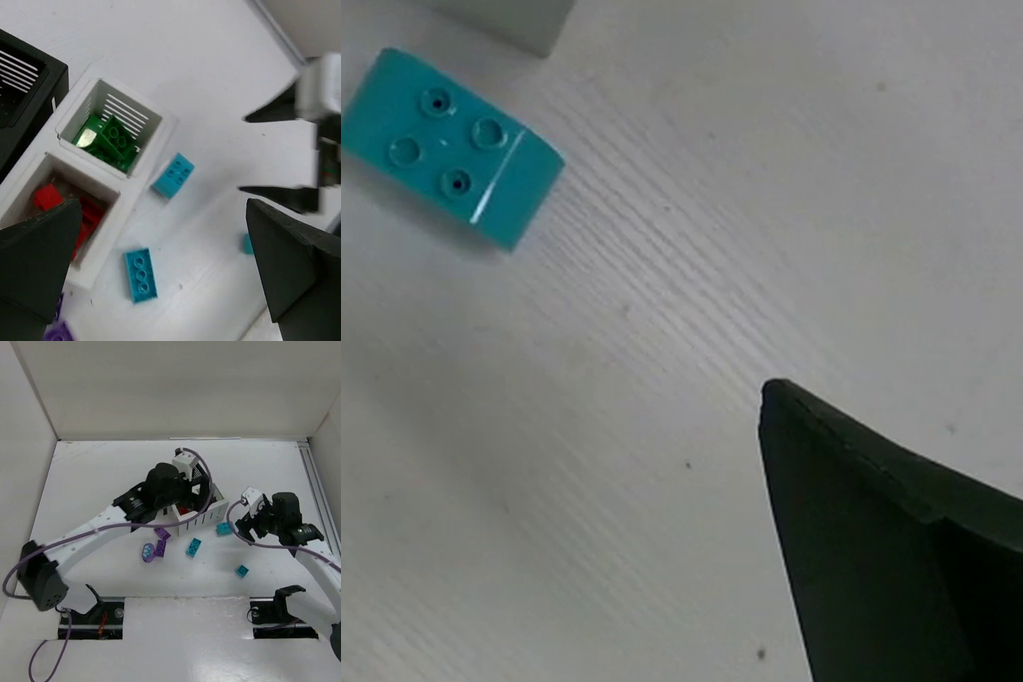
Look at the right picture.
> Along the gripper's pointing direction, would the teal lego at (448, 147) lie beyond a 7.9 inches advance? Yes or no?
No.
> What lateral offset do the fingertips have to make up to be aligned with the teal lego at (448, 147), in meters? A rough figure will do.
Probably 0.03 meters left.
